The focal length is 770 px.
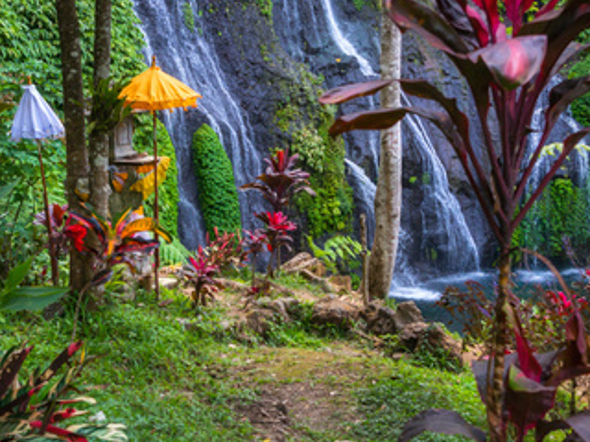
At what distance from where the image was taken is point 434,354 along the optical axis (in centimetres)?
598

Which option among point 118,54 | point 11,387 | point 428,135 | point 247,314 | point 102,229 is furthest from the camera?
point 428,135

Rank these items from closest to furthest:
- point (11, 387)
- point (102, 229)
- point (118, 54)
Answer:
point (11, 387) → point (102, 229) → point (118, 54)

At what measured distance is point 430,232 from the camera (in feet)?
43.6

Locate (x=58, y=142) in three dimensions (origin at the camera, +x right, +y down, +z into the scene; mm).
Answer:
(-2831, -935, 8991)

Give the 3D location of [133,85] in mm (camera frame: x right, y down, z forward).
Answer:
(-1330, -1113, 6241)

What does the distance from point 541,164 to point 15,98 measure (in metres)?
10.1

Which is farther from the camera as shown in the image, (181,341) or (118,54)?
(118,54)

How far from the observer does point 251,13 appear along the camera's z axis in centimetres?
1316

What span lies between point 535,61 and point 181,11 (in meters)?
11.1

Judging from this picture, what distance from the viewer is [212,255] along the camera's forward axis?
25.1 feet

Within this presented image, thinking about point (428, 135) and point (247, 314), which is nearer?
point (247, 314)

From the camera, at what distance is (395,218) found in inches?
284

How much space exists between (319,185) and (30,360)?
8.81m

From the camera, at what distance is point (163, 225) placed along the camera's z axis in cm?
1013

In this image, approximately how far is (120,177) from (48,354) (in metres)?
2.39

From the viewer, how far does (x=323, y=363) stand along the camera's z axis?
5.44 meters

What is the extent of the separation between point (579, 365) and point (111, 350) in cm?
333

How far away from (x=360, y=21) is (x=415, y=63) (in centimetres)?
138

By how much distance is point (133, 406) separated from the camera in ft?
12.9

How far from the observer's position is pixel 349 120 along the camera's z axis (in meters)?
1.87

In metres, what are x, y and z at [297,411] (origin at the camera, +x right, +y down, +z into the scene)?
(0.01, 1.13, 4.55)

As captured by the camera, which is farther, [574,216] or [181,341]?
[574,216]
